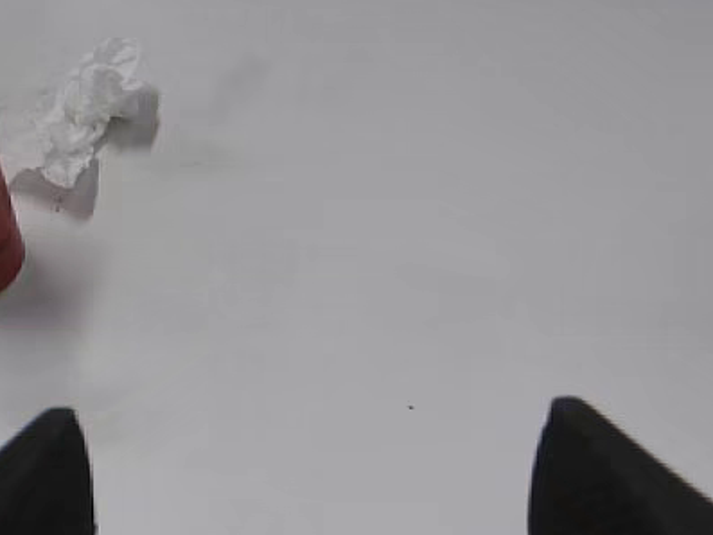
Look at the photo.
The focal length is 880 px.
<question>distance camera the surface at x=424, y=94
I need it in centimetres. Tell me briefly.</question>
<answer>It's roughly 50.7 cm from the lens.</answer>
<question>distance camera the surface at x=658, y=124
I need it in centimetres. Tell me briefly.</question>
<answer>It's roughly 50.9 cm from the lens.</answer>
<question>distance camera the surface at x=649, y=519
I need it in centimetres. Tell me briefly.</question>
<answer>It's roughly 8.9 cm from the lens.</answer>
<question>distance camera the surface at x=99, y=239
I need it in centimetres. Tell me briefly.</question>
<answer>It's roughly 41.3 cm from the lens.</answer>
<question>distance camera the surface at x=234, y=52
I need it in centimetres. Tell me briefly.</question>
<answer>It's roughly 51.4 cm from the lens.</answer>
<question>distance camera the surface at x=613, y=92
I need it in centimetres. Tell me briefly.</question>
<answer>It's roughly 52.5 cm from the lens.</answer>
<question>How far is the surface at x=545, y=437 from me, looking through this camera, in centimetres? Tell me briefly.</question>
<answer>Roughly 11.5 cm.</answer>
